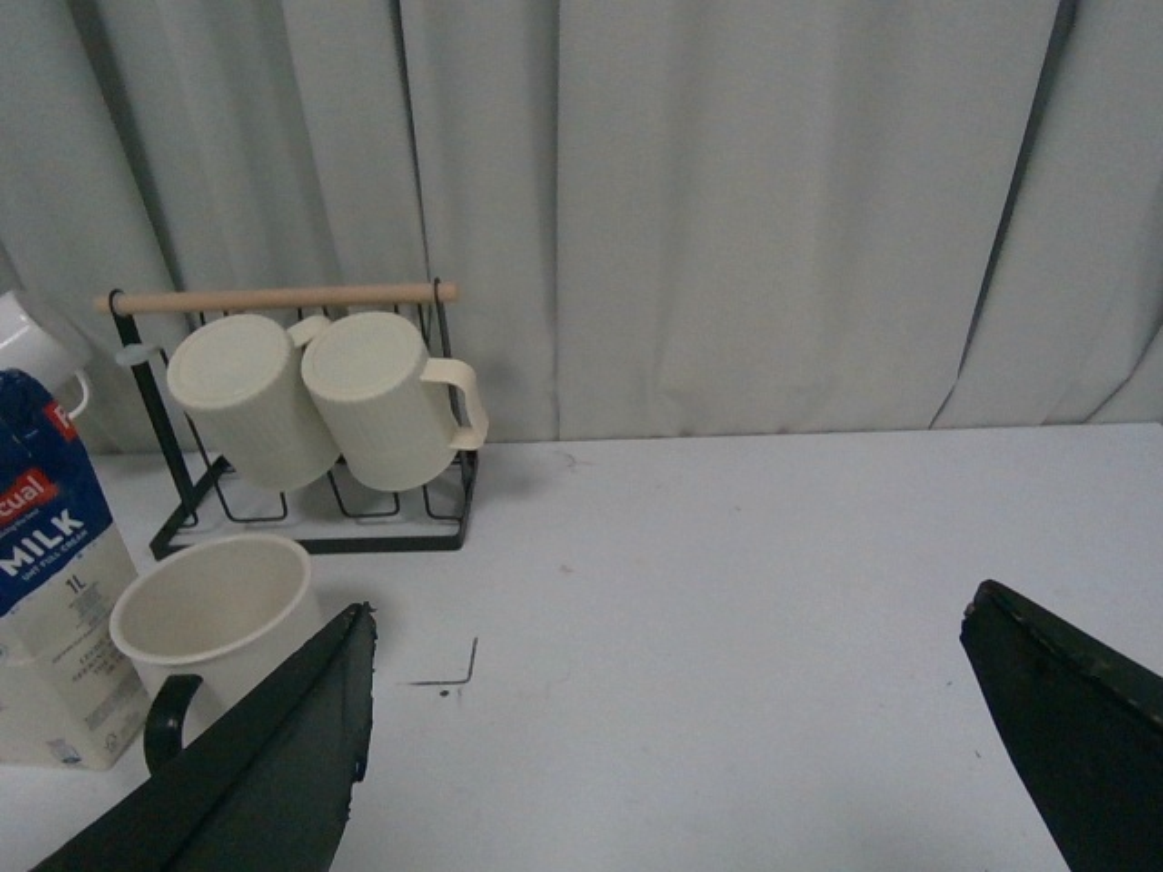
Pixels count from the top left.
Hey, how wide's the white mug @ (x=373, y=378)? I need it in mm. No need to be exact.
90 millimetres
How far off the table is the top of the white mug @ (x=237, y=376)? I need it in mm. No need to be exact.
172 millimetres
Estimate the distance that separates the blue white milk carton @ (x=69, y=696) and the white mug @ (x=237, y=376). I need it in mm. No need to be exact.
187 millimetres
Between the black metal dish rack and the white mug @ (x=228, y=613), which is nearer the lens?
the white mug
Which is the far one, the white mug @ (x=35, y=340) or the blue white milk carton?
the white mug
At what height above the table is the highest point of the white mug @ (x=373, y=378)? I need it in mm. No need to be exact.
170 millimetres
